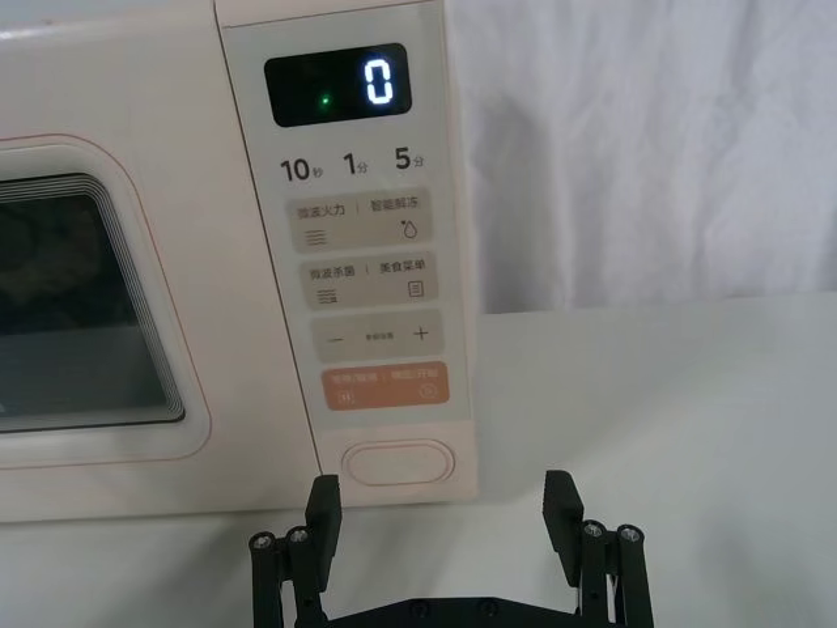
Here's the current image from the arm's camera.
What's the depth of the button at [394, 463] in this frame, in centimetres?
roughly 26.3 cm
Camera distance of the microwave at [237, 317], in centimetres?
roughly 23.2 cm
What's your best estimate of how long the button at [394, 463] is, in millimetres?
roughly 56 mm
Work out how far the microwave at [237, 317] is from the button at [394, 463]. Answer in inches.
roughly 4.2 in
